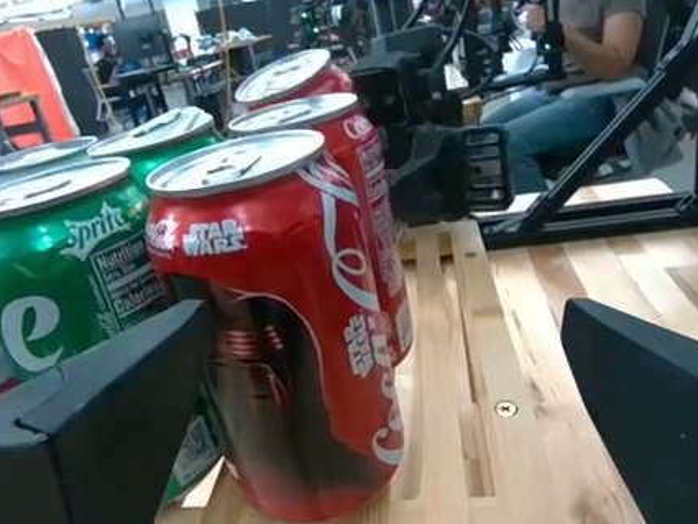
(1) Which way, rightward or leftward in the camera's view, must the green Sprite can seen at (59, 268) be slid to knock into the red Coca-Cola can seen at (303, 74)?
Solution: rightward
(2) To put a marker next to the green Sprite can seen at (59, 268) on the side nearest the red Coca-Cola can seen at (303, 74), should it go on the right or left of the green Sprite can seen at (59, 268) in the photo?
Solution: right
